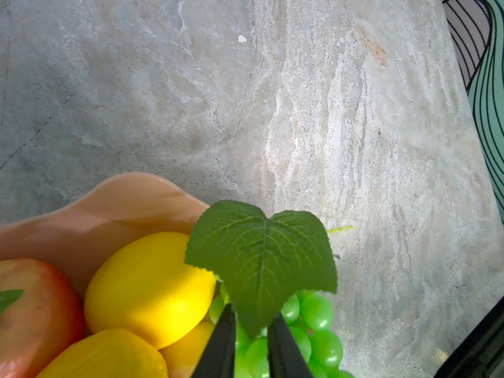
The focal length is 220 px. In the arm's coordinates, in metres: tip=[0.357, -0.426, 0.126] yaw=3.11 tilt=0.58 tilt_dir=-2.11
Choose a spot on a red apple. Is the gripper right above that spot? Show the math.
Red apple: pixel (27, 309)
Where the gripper would land: (210, 252)
Offset right in the picture ≈ -0.091 m
Offset up in the picture ≈ 0.001 m
Picture right, in the arm's axes = (cos(yaw), sin(yaw)) = (cos(3.11), sin(3.11)) = (-1.000, 0.032)
Picture up, in the arm's axes = (-sin(yaw), cos(yaw)) = (-0.032, -1.000)
Move = offset right × picture right + offset up × picture up = -0.091 × (-1.000, 0.032) + 0.001 × (-0.032, -1.000) = (0.091, -0.004) m
Target = tip + move = (0.357, -0.426) + (0.091, -0.004) = (0.448, -0.430) m
Length of the move = √(0.091² + (-0.004)²) = 0.091 m
Lined up (within 0.02 m)? 0.091 ≥ 0.02, so no
